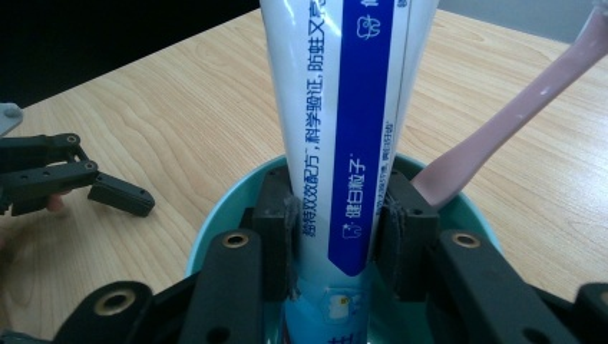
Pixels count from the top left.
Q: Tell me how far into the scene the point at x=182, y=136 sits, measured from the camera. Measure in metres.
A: ~0.284 m
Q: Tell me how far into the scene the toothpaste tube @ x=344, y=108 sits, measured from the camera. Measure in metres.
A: ~0.063 m
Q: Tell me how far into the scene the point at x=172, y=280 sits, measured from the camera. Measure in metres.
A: ~0.194 m
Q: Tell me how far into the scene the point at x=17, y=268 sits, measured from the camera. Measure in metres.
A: ~0.212 m
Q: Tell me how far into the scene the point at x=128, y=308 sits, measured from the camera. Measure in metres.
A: ~0.054 m
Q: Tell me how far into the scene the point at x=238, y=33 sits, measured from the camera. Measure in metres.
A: ~0.412 m
